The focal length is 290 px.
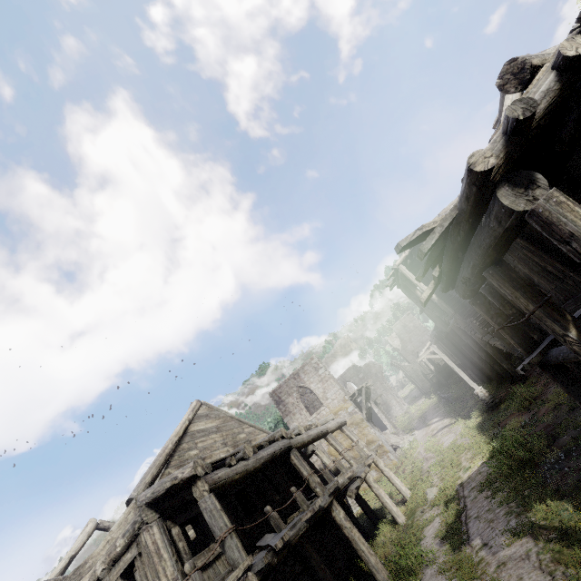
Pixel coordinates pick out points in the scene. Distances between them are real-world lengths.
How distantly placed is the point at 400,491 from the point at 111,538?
42.4 feet

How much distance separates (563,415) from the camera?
32.2ft

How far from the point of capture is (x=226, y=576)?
8.12 metres

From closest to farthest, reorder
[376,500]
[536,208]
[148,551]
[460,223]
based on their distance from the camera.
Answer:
[536,208] → [460,223] → [148,551] → [376,500]

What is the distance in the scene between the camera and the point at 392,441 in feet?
91.3

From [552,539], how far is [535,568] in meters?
0.71

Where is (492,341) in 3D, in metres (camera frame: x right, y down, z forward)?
(11.35, 2.88, 16.33)

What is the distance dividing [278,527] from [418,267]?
22486 millimetres

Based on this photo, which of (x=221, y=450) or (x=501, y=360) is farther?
(x=501, y=360)

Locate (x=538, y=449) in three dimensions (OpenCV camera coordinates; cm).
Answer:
(741, 476, 867)

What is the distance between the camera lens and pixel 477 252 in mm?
5117

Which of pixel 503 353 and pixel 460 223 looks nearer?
pixel 460 223

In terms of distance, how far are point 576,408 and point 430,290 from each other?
24.0 ft

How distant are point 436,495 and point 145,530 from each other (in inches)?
407

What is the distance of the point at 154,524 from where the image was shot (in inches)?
310

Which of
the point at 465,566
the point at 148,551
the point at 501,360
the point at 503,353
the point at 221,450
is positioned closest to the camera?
the point at 465,566

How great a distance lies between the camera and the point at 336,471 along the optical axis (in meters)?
16.6

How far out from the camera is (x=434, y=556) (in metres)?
7.66

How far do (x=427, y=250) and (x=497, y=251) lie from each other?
4.47 feet

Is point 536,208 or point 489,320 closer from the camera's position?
point 536,208

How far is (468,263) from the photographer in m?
5.67

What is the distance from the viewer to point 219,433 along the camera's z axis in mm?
12938

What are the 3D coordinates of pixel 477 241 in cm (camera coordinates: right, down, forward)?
(317, -84, 491)
